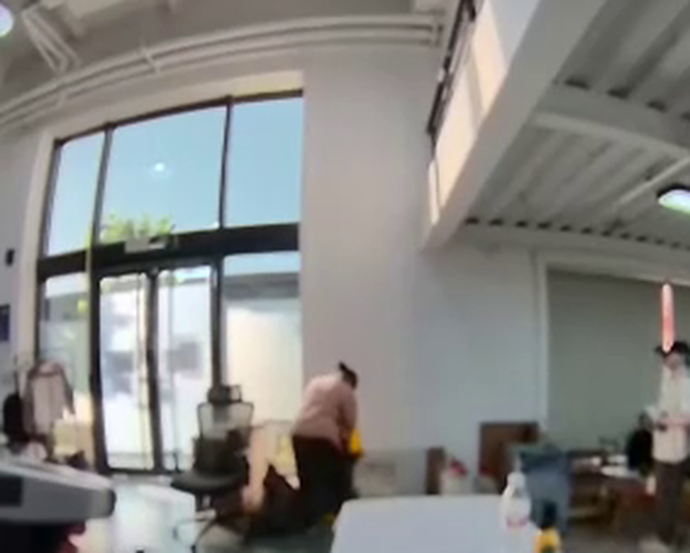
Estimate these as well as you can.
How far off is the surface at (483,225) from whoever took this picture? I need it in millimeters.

Close to 3595mm.

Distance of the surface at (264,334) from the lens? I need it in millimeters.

I'd say 3831mm.

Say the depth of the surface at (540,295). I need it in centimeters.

Roughly 346.3cm.

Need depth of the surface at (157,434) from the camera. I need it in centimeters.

Depth: 359.7cm.

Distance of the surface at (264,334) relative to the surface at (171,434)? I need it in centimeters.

Roughly 155.6cm.

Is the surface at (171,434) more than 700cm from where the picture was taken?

no

